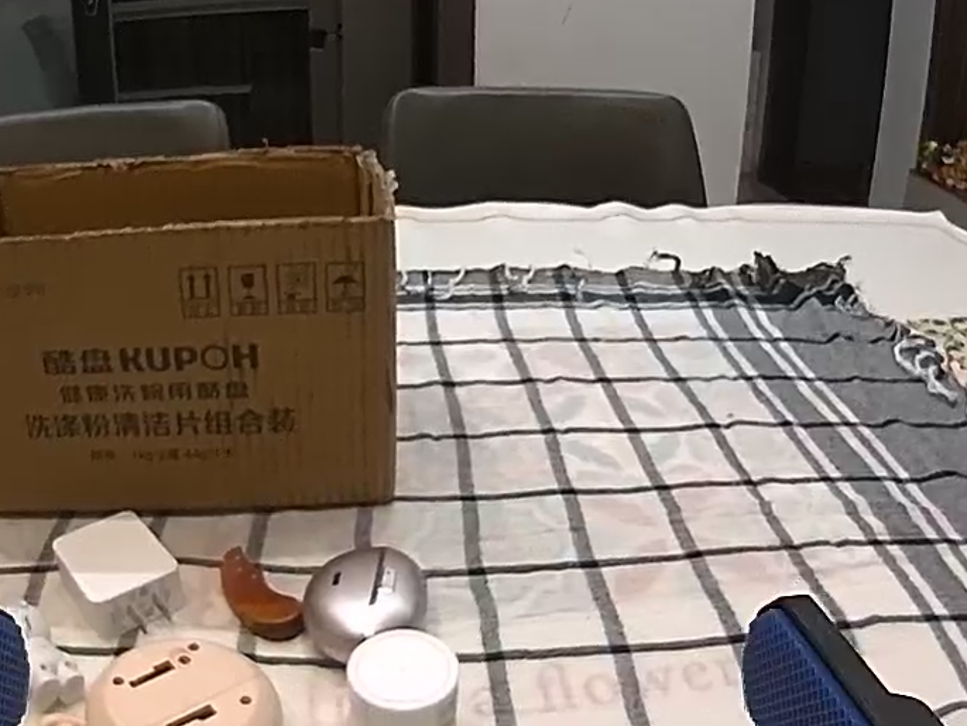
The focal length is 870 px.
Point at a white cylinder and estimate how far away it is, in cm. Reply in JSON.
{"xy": [404, 675], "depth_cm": 28.9}
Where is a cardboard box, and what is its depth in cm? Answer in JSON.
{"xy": [160, 336], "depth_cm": 38.4}
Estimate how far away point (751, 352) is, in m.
0.593
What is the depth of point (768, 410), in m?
0.519
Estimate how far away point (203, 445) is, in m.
0.412
